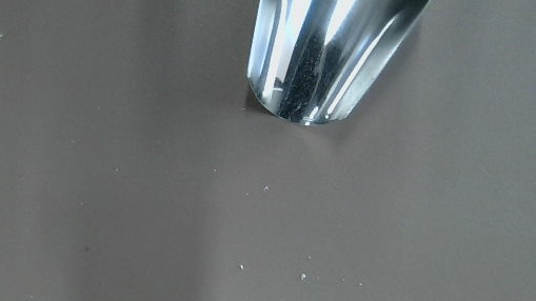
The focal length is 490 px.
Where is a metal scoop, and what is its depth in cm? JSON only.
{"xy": [342, 2], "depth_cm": 28.9}
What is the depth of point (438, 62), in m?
0.308
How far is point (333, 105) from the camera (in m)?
0.296
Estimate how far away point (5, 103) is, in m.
0.336
